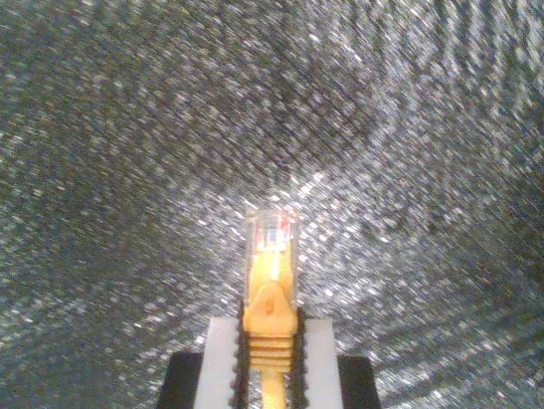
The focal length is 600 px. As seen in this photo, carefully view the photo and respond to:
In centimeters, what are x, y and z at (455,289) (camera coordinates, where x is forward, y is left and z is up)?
(34.9, -10.6, -4.9)

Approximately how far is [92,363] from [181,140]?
0.14m

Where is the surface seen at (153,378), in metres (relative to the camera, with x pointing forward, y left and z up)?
(0.359, 0.070, -0.102)

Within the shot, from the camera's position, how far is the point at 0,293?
348 mm

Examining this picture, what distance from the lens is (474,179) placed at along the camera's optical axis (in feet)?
1.10

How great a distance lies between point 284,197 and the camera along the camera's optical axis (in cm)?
33.8

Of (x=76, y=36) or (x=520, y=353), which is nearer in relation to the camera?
(x=76, y=36)

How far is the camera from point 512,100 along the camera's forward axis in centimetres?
32.6

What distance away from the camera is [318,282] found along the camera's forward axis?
34.8 centimetres

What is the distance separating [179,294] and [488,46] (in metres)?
0.22

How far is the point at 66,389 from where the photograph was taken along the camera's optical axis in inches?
14.15

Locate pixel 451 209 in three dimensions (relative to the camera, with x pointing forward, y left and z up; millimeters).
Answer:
(340, -100, -3)

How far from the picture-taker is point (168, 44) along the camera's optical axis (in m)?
0.32

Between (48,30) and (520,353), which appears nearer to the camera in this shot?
(48,30)

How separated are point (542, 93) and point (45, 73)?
264 millimetres

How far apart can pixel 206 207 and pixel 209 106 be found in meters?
0.06

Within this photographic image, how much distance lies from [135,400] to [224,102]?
18.3cm

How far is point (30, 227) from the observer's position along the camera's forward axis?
341 mm

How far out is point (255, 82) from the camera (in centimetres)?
32.3

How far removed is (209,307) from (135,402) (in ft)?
0.24

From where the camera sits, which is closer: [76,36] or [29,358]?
[76,36]
